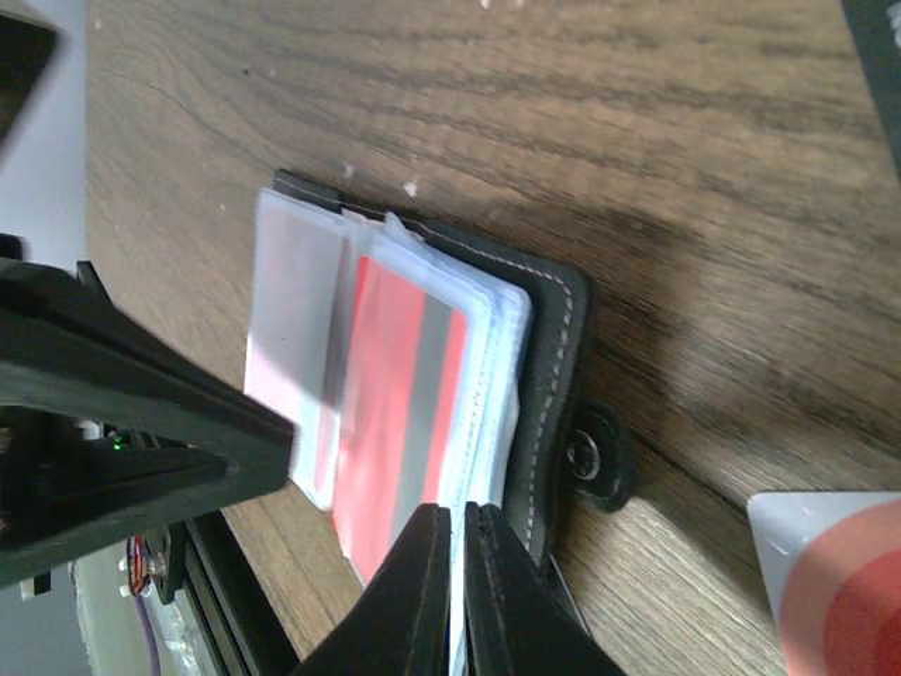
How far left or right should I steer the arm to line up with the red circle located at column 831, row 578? Right 56 mm.
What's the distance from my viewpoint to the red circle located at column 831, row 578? 81 mm.
